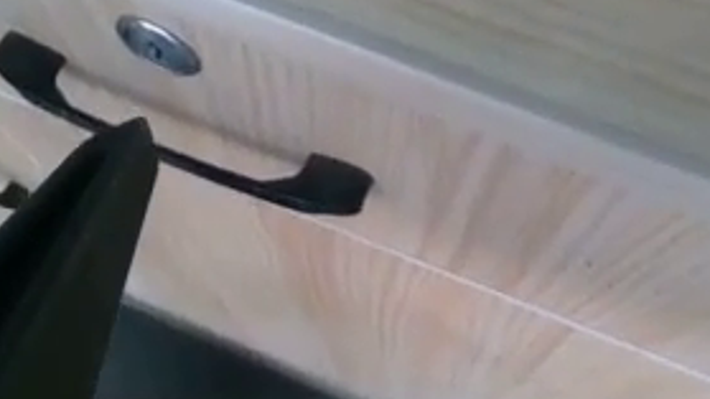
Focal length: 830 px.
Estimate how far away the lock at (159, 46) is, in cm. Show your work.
Actual size ≈ 2.4 cm
Edge pixels: (115, 24), (199, 66)
Apparent size = √((199 - 115)² + (66 - 24)²) = 94 px
Depth = focal length · actual size / apparent size = 830 · 2.4 / 94 = 21.2 cm
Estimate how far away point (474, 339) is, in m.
0.40
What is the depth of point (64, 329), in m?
0.09
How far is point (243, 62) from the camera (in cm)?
20.7
